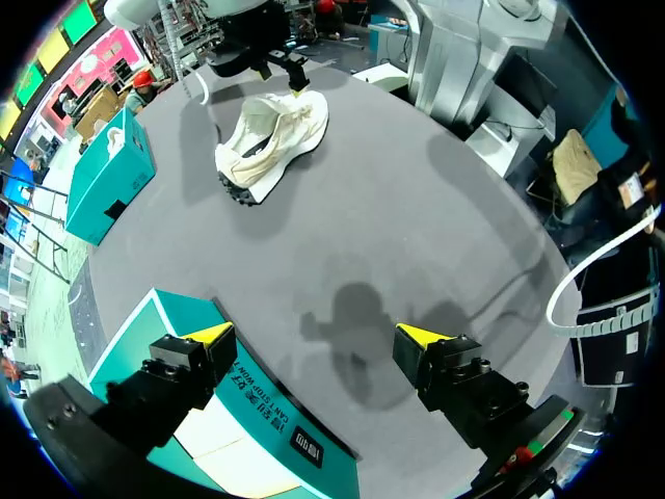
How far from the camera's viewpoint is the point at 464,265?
0.32 metres

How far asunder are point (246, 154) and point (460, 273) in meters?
0.44

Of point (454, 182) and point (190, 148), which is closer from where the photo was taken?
point (454, 182)

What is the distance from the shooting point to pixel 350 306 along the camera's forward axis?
315mm

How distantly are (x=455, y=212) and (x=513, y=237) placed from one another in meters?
0.15

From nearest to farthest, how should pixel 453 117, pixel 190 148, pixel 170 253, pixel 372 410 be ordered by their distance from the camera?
pixel 372 410 → pixel 170 253 → pixel 190 148 → pixel 453 117

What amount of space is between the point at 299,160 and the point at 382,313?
31.2cm

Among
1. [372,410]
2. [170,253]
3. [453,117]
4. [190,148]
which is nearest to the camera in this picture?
[372,410]

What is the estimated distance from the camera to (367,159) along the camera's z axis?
391 mm

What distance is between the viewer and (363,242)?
0.34 metres

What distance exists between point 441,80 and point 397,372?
85.3 centimetres

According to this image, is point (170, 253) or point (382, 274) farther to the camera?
point (170, 253)

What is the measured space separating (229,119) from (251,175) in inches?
11.00

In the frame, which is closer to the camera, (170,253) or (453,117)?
(170,253)

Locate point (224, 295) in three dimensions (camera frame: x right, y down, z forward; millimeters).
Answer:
(-165, 77, 329)

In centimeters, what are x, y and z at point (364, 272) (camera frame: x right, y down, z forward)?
(5.9, 3.6, 32.9)

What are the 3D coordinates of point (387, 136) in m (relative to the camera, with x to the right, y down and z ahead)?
(0.130, -0.237, 0.408)

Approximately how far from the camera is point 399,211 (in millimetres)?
355

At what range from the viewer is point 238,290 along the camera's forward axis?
331mm

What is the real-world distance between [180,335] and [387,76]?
48.06 inches

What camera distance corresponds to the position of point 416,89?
665 millimetres

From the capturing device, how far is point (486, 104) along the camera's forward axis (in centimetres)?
63.8

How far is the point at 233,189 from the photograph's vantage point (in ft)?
1.16
